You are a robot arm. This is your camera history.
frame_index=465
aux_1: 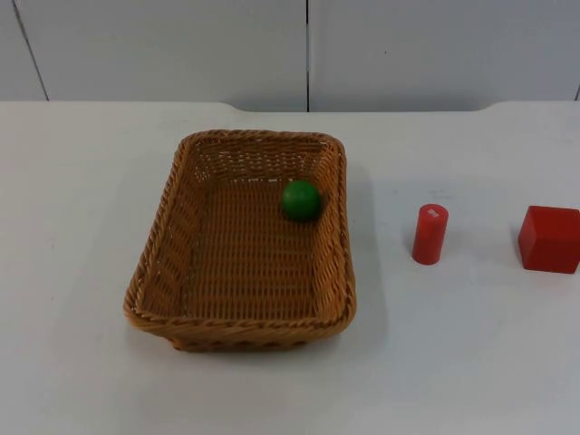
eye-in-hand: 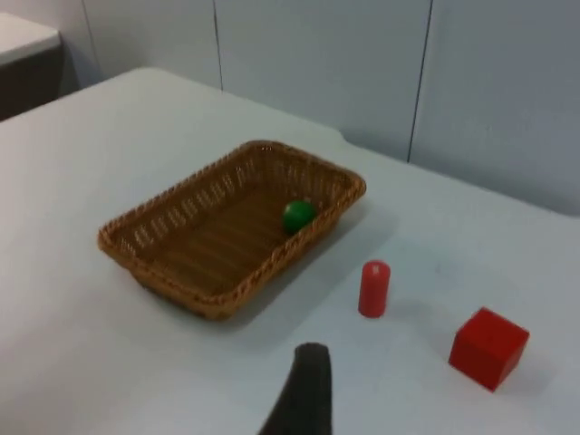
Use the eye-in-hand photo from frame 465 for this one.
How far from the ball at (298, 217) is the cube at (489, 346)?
263 millimeters.
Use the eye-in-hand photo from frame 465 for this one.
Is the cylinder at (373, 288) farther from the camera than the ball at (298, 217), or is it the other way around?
The ball.
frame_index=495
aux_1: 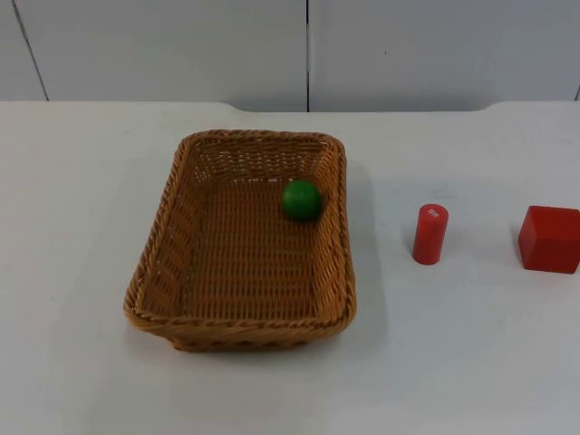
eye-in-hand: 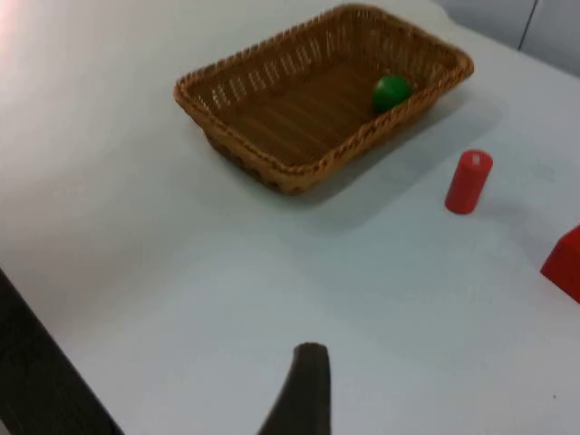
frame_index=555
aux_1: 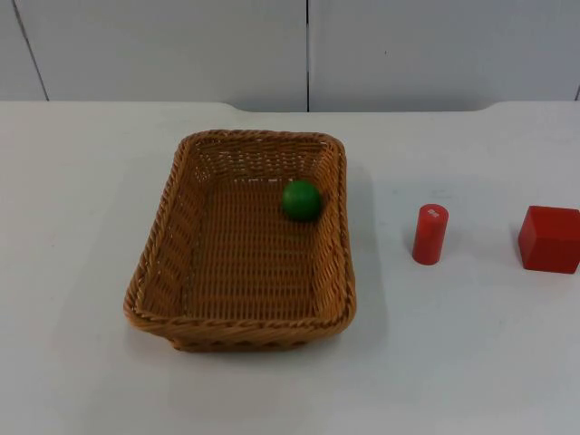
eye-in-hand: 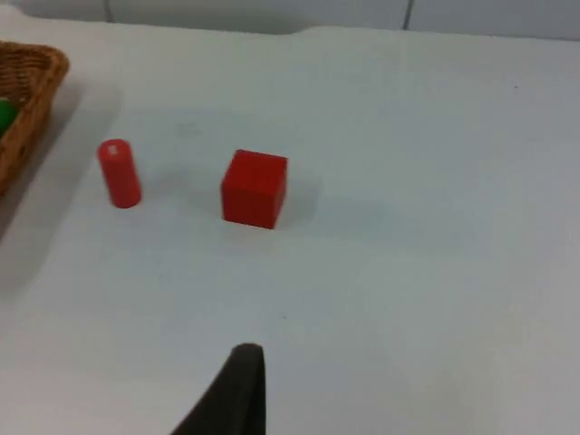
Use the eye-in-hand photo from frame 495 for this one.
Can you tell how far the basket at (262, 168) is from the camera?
498 millimeters.
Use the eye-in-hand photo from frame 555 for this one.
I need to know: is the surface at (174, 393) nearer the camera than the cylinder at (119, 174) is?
Yes.
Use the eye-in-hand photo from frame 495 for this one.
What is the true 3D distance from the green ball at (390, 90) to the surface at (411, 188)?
112 millimeters.
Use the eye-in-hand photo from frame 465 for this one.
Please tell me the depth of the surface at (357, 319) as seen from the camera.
590 millimeters.
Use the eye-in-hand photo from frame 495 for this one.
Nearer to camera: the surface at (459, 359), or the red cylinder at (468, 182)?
The surface at (459, 359).
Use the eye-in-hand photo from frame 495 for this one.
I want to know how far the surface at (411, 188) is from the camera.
564 millimeters.
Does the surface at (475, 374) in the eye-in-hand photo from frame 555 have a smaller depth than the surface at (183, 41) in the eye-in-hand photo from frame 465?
Yes.
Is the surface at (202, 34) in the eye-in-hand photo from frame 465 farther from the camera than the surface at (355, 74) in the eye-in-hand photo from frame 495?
Yes.
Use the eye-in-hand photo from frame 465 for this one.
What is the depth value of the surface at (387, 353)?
553 millimeters.
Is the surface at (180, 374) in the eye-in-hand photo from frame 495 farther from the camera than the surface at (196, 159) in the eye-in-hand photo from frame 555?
No.
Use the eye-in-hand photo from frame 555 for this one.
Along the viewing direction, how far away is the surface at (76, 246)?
488 millimeters.
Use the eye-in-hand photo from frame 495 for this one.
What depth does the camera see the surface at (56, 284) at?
474 millimeters.
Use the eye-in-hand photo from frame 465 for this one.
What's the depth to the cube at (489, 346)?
499 millimeters.
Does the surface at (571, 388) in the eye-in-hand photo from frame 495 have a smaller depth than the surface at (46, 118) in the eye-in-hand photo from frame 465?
Yes.
